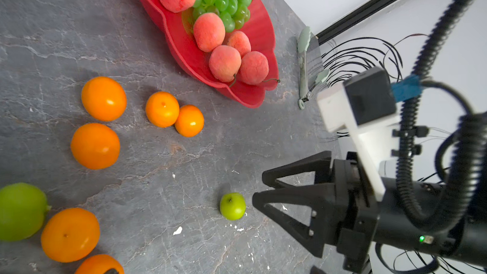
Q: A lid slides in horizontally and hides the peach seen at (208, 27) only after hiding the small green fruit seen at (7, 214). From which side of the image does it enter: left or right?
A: Left.
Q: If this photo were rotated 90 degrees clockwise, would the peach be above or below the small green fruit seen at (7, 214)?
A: Below.
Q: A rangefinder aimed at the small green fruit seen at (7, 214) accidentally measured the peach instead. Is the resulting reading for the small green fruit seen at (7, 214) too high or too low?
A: Too high.
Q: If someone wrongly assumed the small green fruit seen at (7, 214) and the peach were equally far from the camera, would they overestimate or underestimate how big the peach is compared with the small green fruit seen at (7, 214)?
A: Underestimate.
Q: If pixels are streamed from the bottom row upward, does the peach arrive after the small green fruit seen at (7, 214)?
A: Yes.
